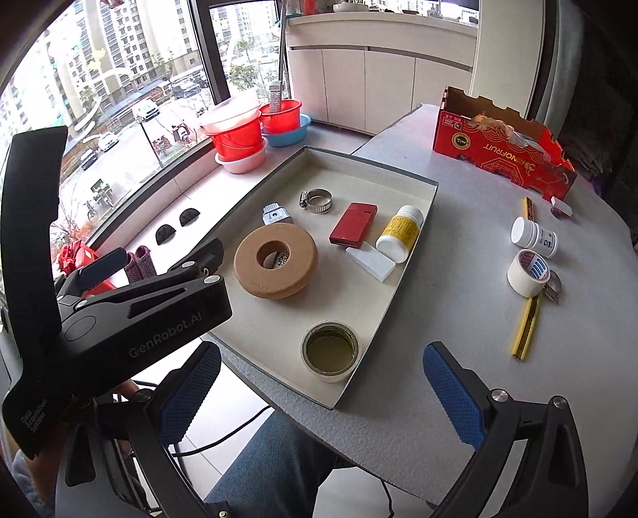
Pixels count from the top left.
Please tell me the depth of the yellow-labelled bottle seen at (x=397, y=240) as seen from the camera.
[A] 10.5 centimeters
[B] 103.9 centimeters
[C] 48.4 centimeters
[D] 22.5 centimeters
D

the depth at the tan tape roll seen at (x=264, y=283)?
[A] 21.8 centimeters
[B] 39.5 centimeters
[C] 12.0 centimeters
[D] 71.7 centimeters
A

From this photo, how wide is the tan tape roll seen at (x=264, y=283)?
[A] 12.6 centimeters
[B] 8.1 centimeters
B

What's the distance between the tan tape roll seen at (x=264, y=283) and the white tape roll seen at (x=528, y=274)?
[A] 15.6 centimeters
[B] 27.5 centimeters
B

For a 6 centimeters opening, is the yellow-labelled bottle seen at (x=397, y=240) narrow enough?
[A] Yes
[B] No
A

